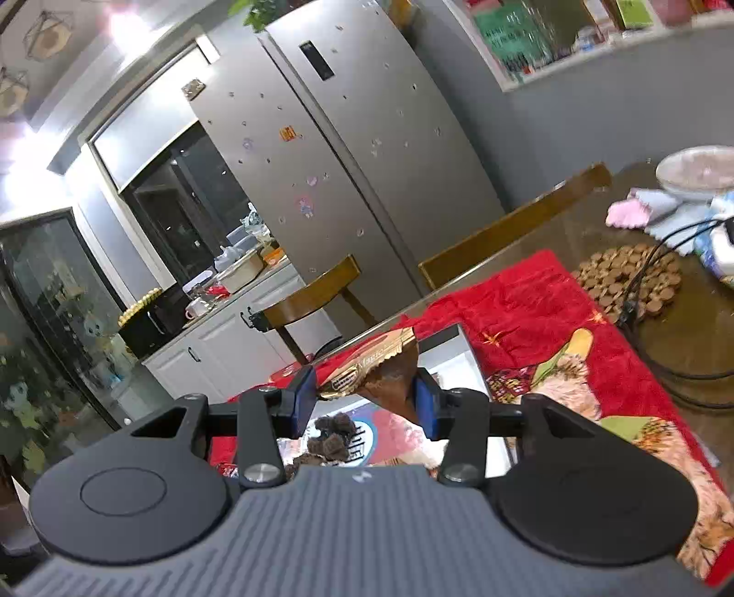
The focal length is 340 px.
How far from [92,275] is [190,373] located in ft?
3.738

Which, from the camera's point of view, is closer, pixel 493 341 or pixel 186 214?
pixel 493 341

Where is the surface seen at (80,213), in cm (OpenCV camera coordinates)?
(-220.1, -61.8, 193.5)

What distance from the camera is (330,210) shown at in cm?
137.3

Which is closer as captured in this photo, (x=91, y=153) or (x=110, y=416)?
(x=110, y=416)

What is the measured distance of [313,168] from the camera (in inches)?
51.70

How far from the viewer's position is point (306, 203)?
1358 millimetres

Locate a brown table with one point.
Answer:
(679, 349)

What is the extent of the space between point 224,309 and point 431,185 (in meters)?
1.309

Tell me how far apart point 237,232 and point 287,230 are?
31.61 inches

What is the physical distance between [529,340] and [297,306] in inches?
37.57

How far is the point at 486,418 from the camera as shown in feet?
0.256

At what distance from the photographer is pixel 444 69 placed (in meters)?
1.202

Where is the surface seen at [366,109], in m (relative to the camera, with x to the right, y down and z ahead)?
(0.011, -0.742, 1.247)

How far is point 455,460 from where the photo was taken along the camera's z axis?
0.061 meters

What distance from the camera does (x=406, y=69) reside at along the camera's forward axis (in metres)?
1.198

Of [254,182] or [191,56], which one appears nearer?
[254,182]

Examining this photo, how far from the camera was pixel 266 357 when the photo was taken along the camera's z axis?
1.965 metres
